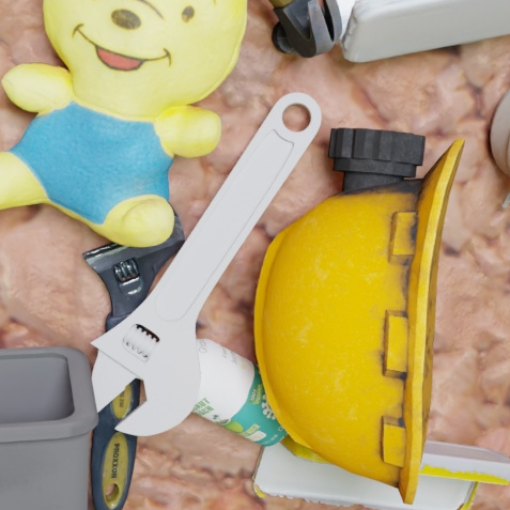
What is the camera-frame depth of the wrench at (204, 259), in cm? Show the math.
Opposite edges: (288, 93), (135, 436)
Physical size across the view ~ 26.9 cm
Size in the image = sqrt((288 - 135)**2 + (436 - 93)**2) = 376 px
Focal length ~ 980 px
Depth = focal length * physical size / size in the image = 980 * 26.9 / 376 = 70.1 cm
